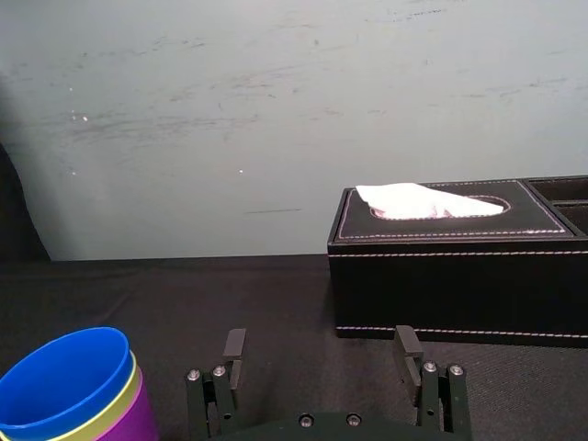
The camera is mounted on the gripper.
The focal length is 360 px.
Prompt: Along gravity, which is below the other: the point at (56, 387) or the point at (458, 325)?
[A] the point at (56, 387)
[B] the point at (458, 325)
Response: [B] the point at (458, 325)

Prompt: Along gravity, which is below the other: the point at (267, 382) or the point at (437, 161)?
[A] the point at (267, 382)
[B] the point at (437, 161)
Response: [A] the point at (267, 382)

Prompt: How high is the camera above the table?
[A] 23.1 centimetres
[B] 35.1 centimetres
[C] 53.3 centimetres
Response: [A] 23.1 centimetres

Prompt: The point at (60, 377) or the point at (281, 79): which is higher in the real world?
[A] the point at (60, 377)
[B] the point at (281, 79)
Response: [B] the point at (281, 79)

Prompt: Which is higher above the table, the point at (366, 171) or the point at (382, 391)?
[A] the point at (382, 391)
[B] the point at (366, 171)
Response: [B] the point at (366, 171)

